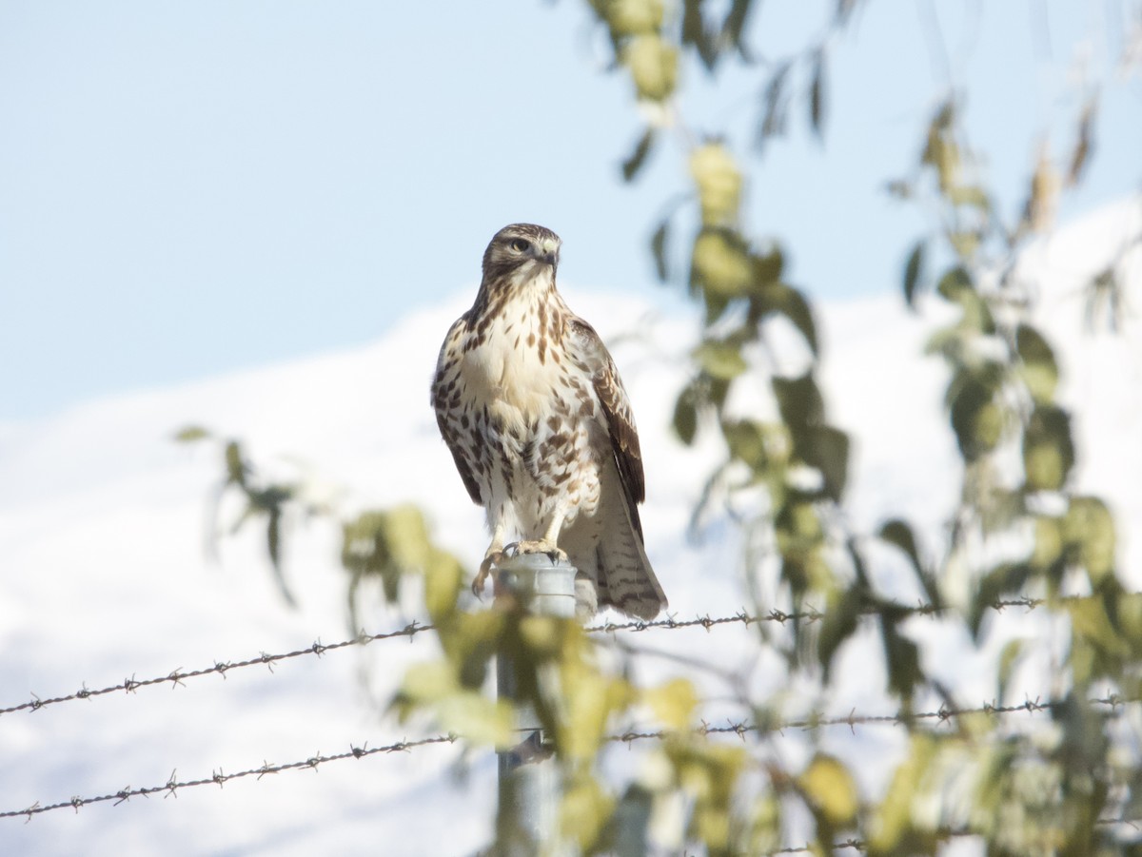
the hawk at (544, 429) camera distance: 279 centimetres
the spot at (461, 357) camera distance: 280 centimetres
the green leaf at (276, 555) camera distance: 138 centimetres
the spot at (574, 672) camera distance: 138 centimetres
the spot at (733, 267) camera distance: 140 centimetres
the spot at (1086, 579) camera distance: 142 centimetres
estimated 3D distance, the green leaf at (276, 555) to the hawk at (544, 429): 142 centimetres
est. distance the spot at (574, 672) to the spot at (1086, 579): 33 centimetres
